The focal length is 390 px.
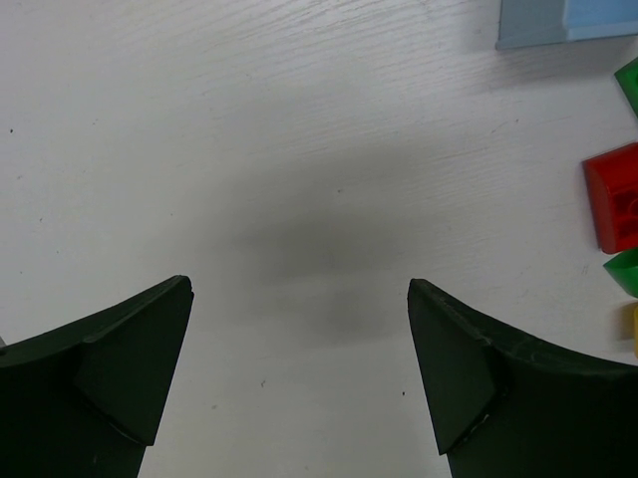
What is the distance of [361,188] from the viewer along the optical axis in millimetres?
249

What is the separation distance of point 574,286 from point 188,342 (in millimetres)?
284

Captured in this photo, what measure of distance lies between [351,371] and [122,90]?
254 millimetres

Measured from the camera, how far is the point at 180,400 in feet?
1.099

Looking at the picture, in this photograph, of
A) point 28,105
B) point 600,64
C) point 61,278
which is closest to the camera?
point 600,64

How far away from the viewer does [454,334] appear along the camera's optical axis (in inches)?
3.95

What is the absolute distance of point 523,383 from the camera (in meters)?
0.067

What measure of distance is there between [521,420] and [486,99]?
0.203m

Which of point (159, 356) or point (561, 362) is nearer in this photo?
point (561, 362)

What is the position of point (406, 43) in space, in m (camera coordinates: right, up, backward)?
(0.052, 0.110, -0.215)

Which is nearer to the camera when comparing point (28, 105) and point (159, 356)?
point (159, 356)

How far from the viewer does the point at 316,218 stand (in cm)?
26.0

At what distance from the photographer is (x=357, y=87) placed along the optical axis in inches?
8.90

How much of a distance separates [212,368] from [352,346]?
116 mm

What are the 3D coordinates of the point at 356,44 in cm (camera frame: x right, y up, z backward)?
(2.5, 11.1, -21.7)

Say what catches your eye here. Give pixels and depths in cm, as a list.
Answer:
- light blue bin (558, 20): 14.8 cm

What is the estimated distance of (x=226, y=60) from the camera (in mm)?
226

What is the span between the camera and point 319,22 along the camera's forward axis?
0.704 ft
